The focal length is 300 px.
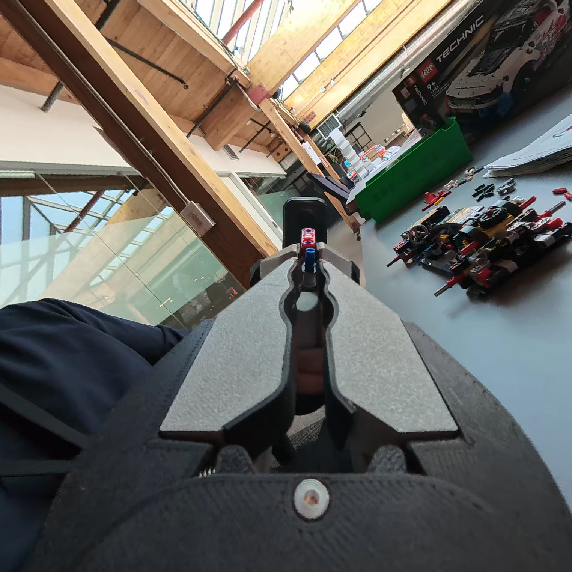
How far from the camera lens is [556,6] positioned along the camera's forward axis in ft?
1.944

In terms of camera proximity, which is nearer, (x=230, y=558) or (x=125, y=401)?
(x=230, y=558)

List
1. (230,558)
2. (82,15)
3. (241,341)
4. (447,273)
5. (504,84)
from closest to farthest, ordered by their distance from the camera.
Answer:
1. (230,558)
2. (241,341)
3. (447,273)
4. (504,84)
5. (82,15)

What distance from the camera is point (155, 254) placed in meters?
3.662

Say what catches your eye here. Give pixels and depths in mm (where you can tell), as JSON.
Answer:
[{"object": "brick-built chassis", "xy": [487, 243], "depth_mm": 243}, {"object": "blue pin", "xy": [309, 258]}, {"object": "desk", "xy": [534, 340], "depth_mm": 178}]

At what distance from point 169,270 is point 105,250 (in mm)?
671

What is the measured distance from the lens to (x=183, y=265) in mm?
3884

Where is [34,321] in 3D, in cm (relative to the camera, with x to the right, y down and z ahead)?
(-29.8, 4.3, 38.7)

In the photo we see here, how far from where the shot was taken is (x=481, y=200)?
442mm

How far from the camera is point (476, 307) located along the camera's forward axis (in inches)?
9.63

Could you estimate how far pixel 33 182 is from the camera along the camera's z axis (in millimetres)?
2851

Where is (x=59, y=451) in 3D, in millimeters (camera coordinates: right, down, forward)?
(-207, 154, 296)

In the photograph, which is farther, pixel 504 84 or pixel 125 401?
pixel 504 84

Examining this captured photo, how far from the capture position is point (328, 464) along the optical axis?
277 mm

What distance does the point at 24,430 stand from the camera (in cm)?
29.7

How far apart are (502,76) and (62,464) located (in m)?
1.070

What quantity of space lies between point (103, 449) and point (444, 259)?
0.379 meters

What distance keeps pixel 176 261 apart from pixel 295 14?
4.296m
